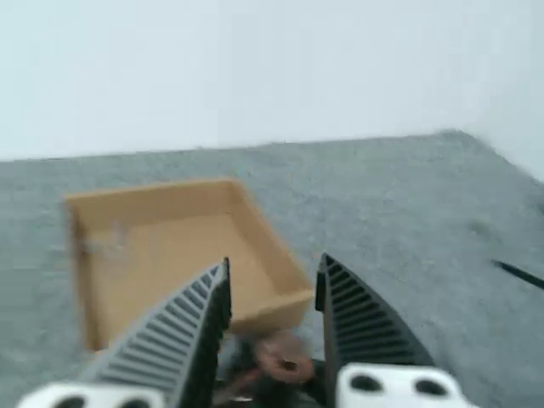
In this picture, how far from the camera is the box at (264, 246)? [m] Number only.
0.335
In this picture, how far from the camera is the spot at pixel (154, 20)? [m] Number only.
0.378
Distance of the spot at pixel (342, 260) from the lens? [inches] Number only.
14.4
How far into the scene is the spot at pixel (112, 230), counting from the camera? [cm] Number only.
33.0
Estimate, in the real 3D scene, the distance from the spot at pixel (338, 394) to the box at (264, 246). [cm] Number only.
26.4
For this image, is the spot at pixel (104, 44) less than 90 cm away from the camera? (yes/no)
Yes.
